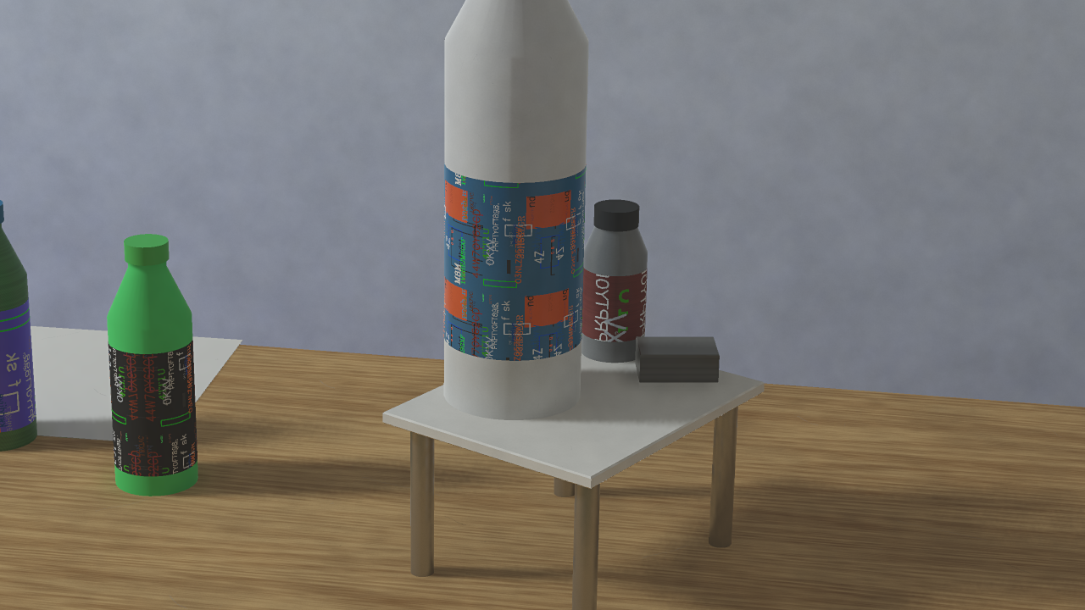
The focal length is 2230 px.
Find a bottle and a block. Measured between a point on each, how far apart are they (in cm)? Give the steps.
Bottle: at (614, 283), depth ≈ 147.7 cm
Block: at (676, 359), depth ≈ 145.8 cm
Gap in the image plane ≈ 6.4 cm
Depth gap = 147.7 - 145.8 = 1.9 cm
Straight-line distance = sqrt(gap in the image plane^2 + depth gap^2) = sqrt(6.4^2 + 1.9^2) = 6.7 cm
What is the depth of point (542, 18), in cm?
132.8
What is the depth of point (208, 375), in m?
1.770
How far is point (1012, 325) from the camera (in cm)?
207.0
